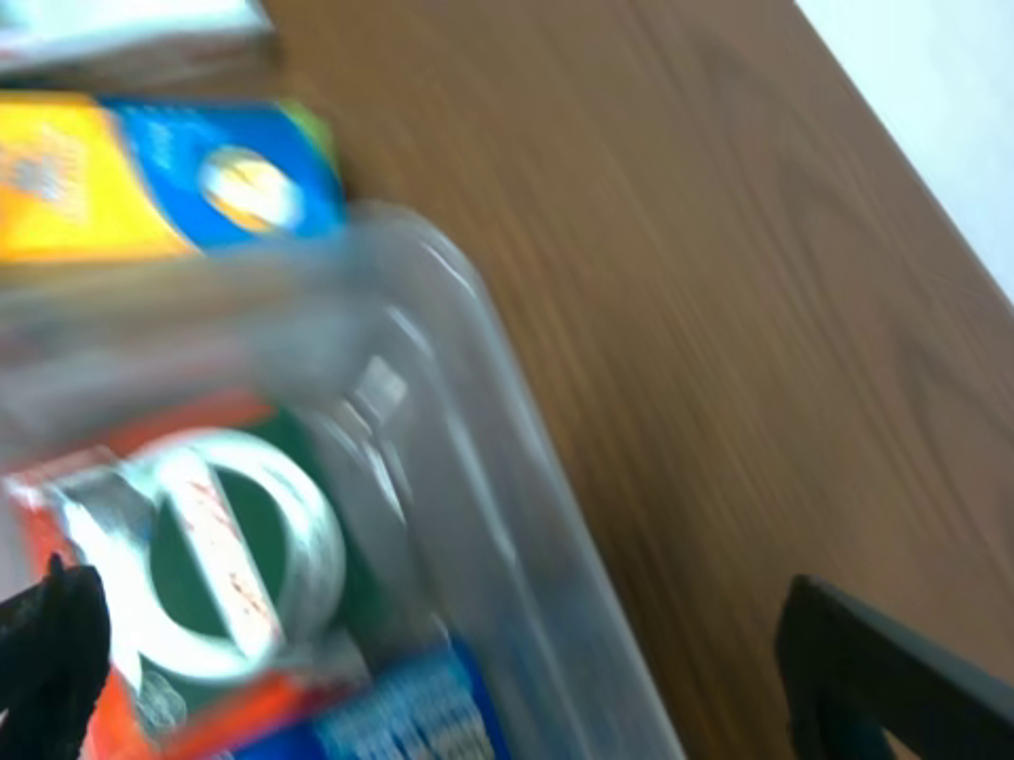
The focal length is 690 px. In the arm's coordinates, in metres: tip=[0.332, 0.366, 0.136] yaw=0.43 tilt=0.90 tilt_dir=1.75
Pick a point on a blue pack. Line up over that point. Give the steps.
Blue pack: pixel (408, 720)
Spot straight below the gripper: (325, 659)
Error right in the picture ≈ 0.024 m
Error up in the picture ≈ -0.015 m
Picture right, in the arm's axes = (cos(yaw), sin(yaw)) = (cos(0.43), sin(0.43)) = (0.909, 0.417)
Picture up, in the arm's axes = (-sin(yaw), cos(yaw)) = (-0.417, 0.909)
Move = error right × picture right + error up × picture up = 0.024 × (0.909, 0.417) + (-0.015) × (-0.417, 0.909) = (0.028, -0.004) m
New position = tip + move = (0.332, 0.366) + (0.028, -0.004) = (0.360, 0.362) m
Length of the move = √(0.028² + (-0.004)²) = 0.028 m
Lined up to begin with (within 0.02 m)? 0.028 ≥ 0.02, so no
